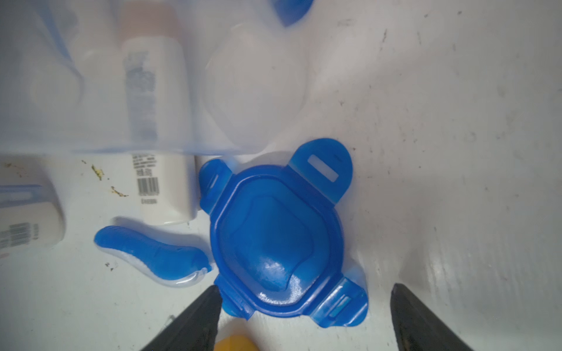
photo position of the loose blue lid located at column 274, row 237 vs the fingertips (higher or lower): higher
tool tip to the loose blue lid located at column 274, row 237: 3.0 centimeters
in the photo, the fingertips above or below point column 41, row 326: above
